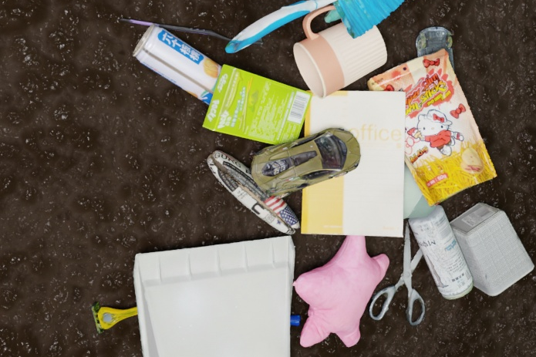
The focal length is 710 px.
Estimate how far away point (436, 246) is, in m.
1.09
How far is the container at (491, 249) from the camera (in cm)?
113.7
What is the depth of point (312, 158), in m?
0.95
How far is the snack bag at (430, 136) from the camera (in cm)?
102.2
